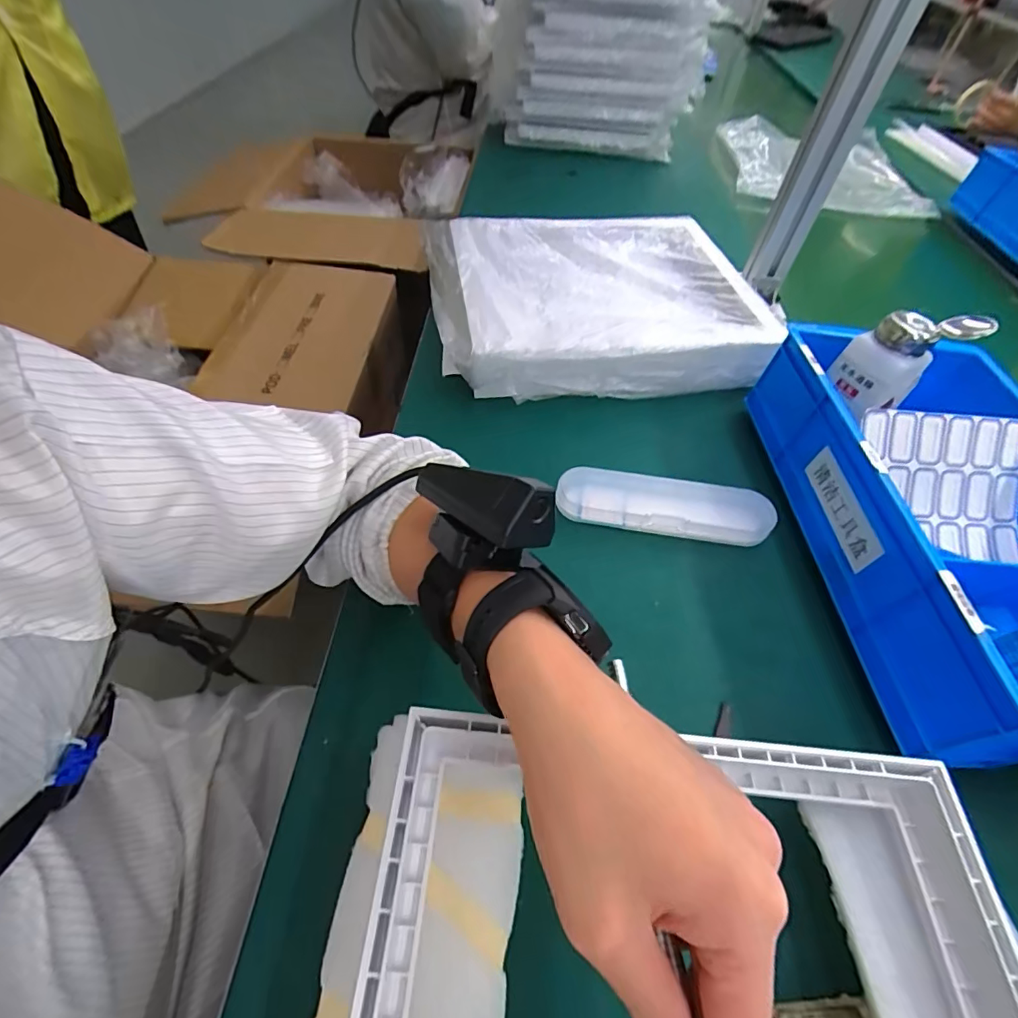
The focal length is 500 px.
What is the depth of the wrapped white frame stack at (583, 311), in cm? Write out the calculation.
Opposite edges: (434, 319), (777, 317)
Actual size ≈ 40.0 cm
Apparent size = √((777 - 434)² + (319 - 317)²) = 343 px
Distance from the camera = focal length · actual size / apparent size = 500 · 40.0 / 343 = 58.3 cm
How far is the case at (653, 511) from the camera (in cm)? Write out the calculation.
Opposite edges: (556, 491), (776, 523)
Actual size ≈ 18.6 cm
Apparent size = √((776 - 556)² + (523 - 491)²) = 222 px
Distance from the camera = focal length · actual size / apparent size = 500 · 18.6 / 222 = 41.9 cm
